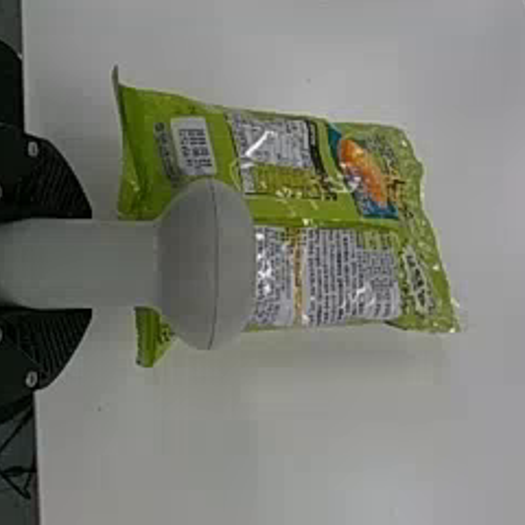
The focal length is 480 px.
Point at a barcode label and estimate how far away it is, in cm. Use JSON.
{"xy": [191, 132], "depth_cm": 26.6}
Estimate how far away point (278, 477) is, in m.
0.282
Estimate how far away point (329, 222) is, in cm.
28.3
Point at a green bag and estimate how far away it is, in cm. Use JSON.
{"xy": [327, 178], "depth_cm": 29.7}
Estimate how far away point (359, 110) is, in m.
0.412
